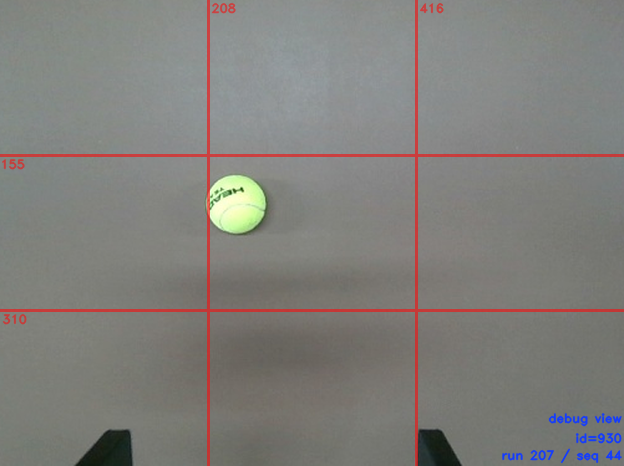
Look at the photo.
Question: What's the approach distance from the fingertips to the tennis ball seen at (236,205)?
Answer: approx. 36.8 centimeters

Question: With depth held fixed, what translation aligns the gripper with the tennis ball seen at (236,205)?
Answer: left 6.7 centimeters / up 8.4 centimeters

